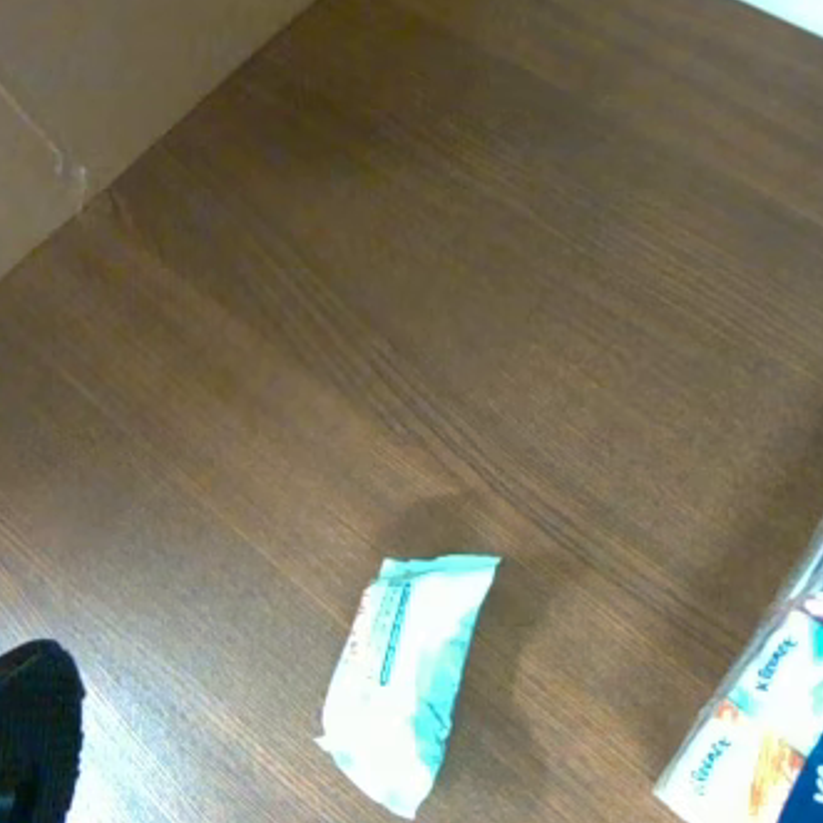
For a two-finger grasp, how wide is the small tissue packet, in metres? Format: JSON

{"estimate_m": 0.060}

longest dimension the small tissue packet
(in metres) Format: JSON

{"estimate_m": 0.114}

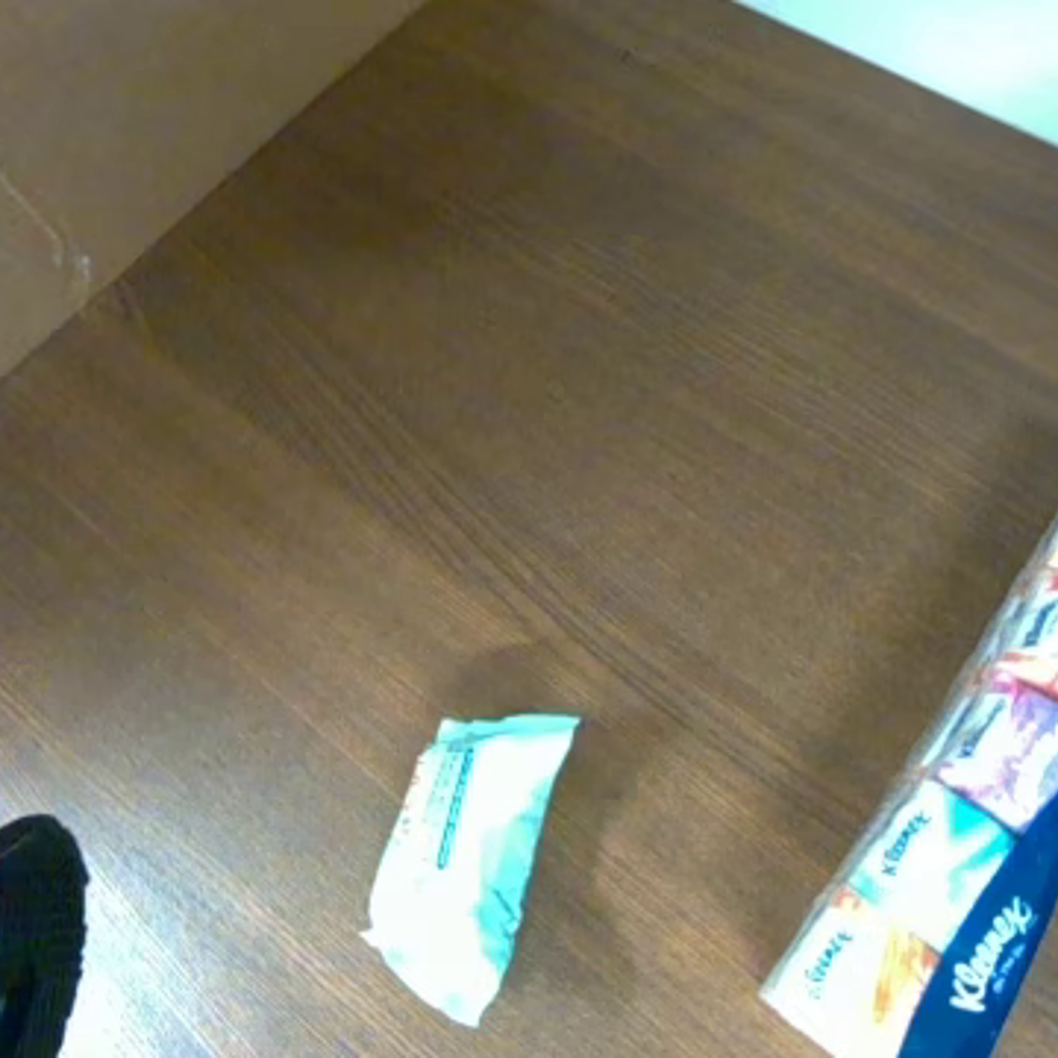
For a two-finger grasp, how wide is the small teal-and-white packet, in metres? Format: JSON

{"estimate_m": 0.060}

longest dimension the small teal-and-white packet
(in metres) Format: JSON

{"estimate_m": 0.114}

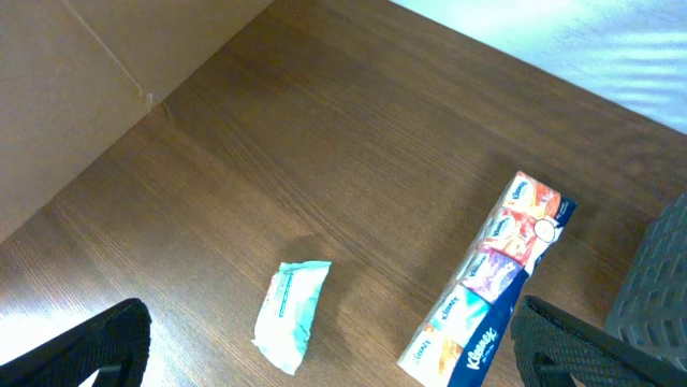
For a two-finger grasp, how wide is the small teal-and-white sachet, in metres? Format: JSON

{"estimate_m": 0.061}

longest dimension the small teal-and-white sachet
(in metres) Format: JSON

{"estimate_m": 0.114}

